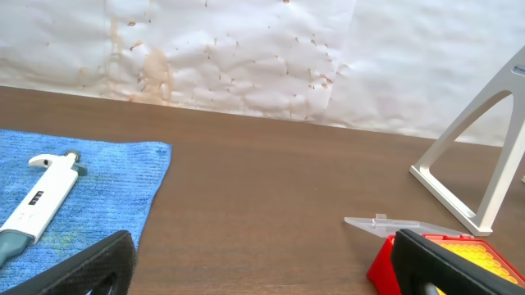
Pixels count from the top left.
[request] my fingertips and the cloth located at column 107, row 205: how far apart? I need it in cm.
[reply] 28.7 cm
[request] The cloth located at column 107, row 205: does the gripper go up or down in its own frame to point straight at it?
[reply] down
